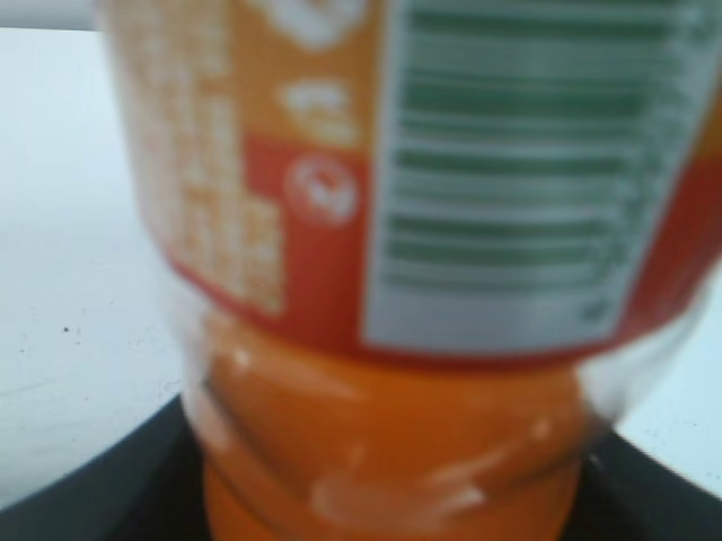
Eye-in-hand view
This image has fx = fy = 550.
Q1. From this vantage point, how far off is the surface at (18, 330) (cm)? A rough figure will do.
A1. 17 centimetres

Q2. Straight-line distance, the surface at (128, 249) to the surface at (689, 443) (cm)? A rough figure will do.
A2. 18 centimetres

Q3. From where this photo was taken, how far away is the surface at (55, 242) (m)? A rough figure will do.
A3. 0.20 metres

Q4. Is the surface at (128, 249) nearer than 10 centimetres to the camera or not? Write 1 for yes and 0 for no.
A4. 0

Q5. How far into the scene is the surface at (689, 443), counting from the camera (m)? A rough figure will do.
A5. 0.14 metres

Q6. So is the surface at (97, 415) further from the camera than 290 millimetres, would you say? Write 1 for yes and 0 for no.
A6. 0

